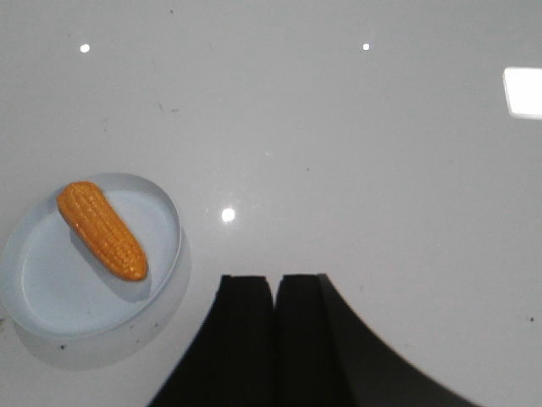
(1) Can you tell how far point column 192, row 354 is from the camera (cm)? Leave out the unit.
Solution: 8.3
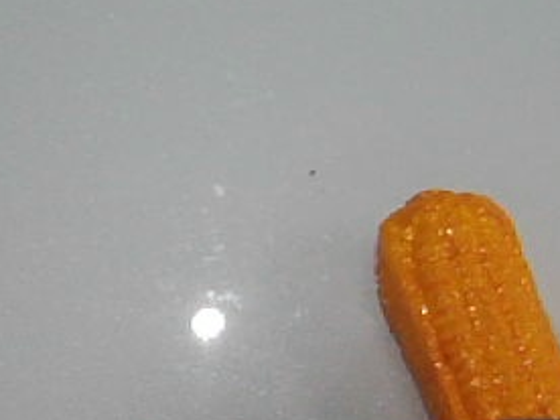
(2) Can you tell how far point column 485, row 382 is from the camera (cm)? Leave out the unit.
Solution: 26.9
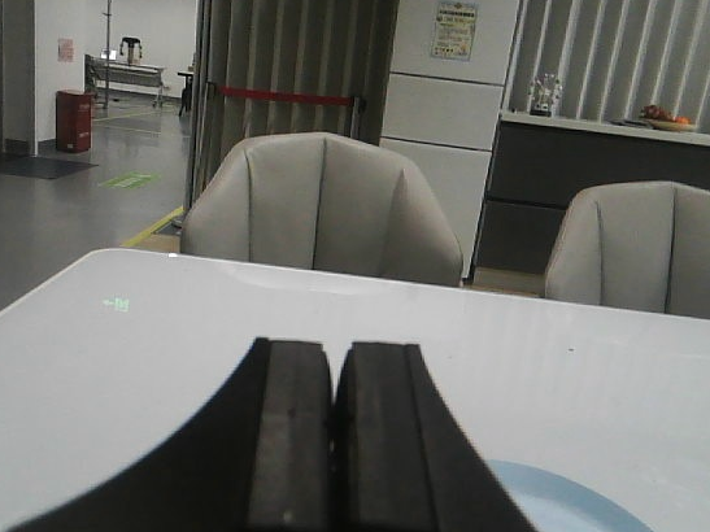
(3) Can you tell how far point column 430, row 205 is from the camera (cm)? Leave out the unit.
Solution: 115.9
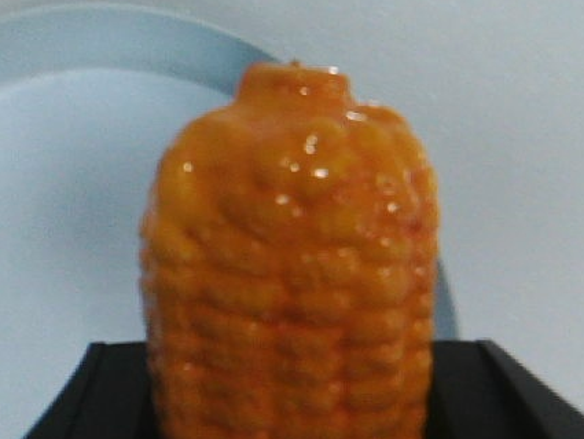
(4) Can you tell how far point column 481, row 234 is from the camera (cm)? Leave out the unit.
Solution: 19.5
